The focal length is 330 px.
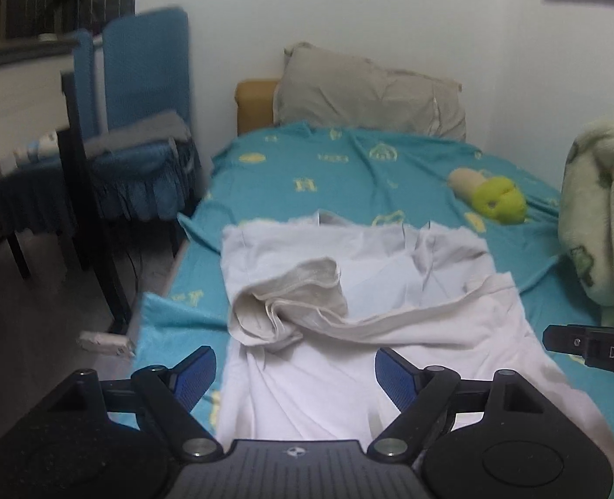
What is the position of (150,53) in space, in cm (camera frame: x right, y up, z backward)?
(-62.1, 81.2, -103.8)

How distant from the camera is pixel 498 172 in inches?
38.22

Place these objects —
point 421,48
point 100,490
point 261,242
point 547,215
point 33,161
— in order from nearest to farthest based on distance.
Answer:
point 100,490 < point 261,242 < point 547,215 < point 33,161 < point 421,48

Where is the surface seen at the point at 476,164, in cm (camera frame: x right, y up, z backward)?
(58.9, 30.3, -100.1)

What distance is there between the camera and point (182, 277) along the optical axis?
425 millimetres

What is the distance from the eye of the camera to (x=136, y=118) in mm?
1155

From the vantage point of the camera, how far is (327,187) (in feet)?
2.342

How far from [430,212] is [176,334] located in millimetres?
537

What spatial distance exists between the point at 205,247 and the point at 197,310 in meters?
0.177

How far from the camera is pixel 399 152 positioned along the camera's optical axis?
929 millimetres

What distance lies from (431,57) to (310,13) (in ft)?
1.770

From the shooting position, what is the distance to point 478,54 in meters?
1.139

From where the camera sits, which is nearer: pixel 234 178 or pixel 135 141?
pixel 234 178

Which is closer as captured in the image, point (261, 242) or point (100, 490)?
point (100, 490)

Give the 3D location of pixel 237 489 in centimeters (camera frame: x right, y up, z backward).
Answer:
(-1.2, -4.2, -4.5)

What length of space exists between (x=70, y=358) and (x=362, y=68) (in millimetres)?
1407

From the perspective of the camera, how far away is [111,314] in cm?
93.1

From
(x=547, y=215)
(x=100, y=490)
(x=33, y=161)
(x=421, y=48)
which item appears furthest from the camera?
(x=421, y=48)

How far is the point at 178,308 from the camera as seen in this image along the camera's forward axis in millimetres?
325

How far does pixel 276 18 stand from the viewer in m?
1.060

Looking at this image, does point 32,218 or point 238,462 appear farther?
point 32,218

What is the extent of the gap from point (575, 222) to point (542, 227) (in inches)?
8.78

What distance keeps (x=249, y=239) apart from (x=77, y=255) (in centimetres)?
112.0
